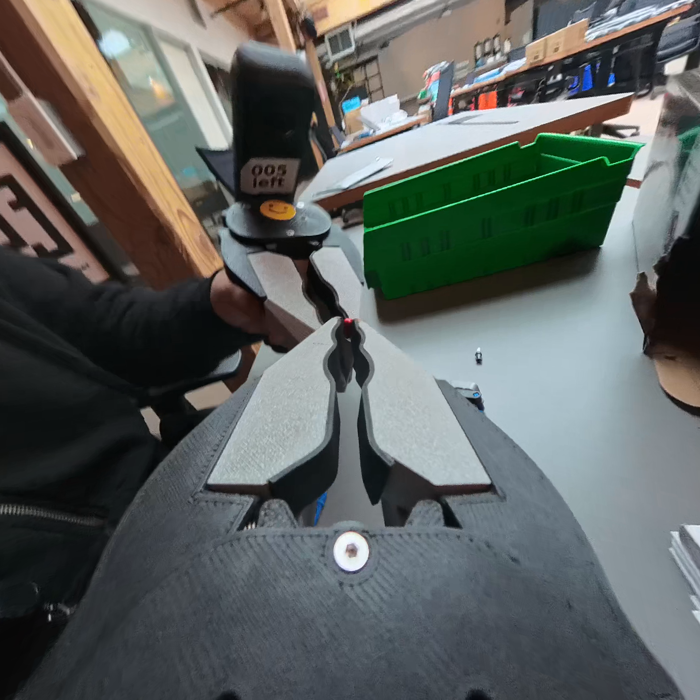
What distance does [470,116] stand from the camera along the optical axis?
4.181ft

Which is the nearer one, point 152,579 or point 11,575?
point 152,579

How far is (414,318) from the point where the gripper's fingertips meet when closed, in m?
0.223

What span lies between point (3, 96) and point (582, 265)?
3.817 ft

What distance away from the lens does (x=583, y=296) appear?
0.296 meters

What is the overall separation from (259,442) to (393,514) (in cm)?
15.0

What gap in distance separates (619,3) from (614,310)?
407.8 centimetres

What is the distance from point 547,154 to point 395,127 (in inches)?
99.53

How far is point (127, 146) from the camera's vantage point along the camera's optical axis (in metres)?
0.737

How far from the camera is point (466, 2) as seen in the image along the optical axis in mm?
4831

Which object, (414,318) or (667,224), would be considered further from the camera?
(414,318)

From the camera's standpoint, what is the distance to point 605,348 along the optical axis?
0.791ft

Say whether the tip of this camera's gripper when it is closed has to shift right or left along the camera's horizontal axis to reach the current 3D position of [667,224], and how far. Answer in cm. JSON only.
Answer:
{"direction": "right", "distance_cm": 23.4}

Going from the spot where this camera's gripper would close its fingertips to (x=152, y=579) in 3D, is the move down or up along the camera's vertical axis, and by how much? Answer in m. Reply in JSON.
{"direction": "down", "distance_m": 0.053}

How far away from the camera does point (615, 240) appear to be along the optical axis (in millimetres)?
354

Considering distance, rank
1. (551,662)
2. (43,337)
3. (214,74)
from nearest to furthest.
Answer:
(551,662) < (43,337) < (214,74)

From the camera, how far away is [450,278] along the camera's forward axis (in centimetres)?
38.1

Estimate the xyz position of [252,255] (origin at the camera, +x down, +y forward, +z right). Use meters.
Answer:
(-0.060, 0.185, -0.061)

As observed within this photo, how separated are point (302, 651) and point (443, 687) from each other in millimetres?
18

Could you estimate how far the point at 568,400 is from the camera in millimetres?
216

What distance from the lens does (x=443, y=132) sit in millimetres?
1071

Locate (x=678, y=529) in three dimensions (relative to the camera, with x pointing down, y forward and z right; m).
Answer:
(0.089, 0.146, 0.163)

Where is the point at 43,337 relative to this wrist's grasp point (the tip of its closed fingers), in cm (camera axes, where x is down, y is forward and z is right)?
(0.2, 12.9, -29.4)

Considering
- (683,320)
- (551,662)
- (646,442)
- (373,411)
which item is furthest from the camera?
(683,320)

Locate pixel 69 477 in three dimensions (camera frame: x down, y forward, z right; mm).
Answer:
(113, 261, -250)

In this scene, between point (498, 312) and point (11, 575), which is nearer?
point (11, 575)

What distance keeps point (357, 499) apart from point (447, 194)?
0.481 meters
